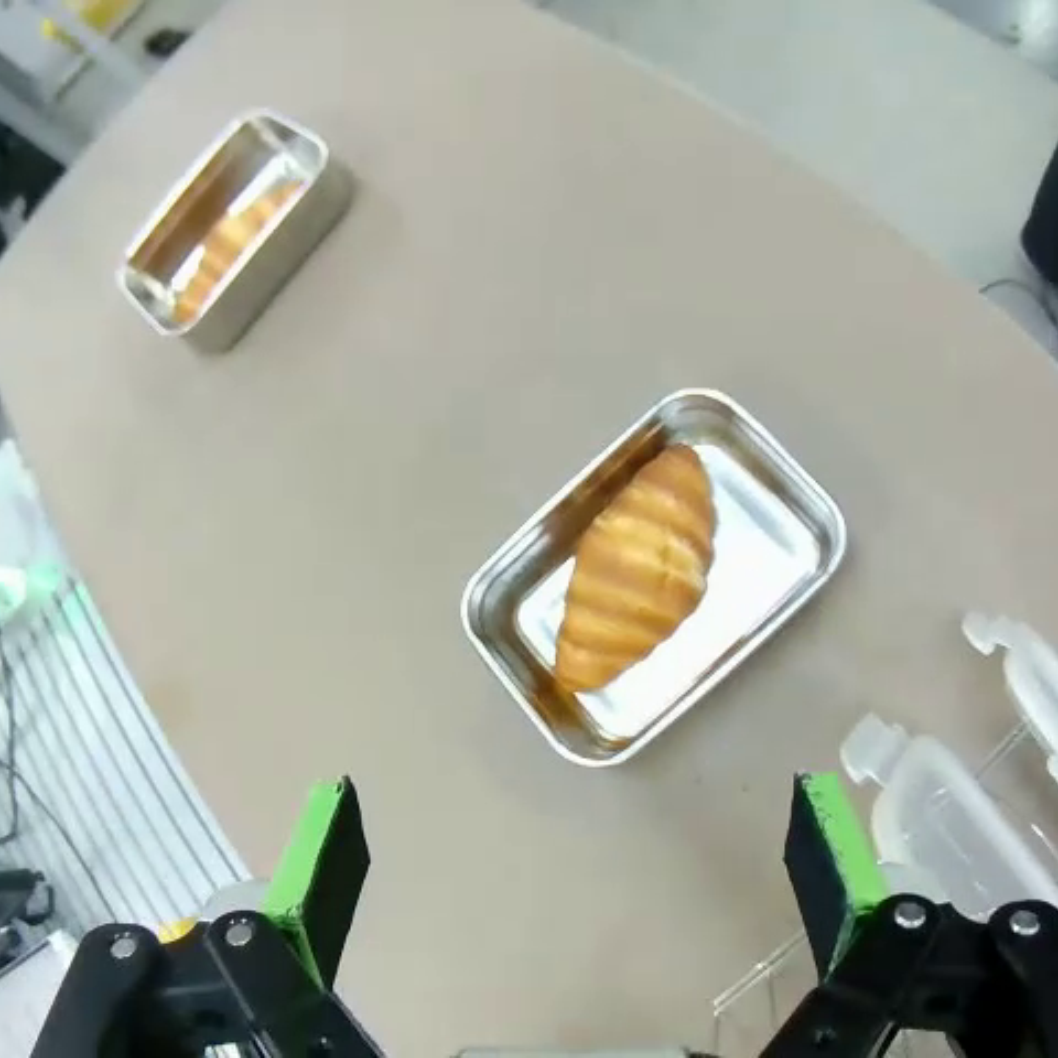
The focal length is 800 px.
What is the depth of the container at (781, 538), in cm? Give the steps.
Real size ≈ 19.8 cm
Edge pixels: (517, 697), (788, 452)
Size in the image = √((788 − 517)² + (697 − 452)²) = 365 px
Distance = focal length × real size / size in the image = 800 × 19.8 / 365 = 43.4 cm
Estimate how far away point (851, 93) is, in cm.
129.1
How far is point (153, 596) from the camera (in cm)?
64.1
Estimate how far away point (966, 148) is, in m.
1.179
